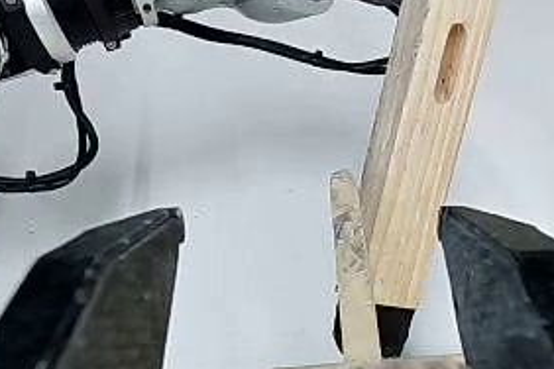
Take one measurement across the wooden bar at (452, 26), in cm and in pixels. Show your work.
Physical size ≈ 3.4 cm
Opposite edges: (402, 14), (488, 35)
Apparent size = sqrt((488 - 402)^2 + (35 - 14)^2) = 89 px
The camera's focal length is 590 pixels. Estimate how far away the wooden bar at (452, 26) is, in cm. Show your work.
Depth = focal length * physical size / apparent size = 590 * 3.4 / 89 = 22.5 cm
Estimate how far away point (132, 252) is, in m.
0.08
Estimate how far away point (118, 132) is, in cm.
55.2
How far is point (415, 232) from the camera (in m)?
0.25
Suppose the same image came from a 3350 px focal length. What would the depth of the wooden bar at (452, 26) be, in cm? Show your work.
Depth = focal length * physical size / apparent size = 3350 * 3.4 / 89 = 128.0 cm
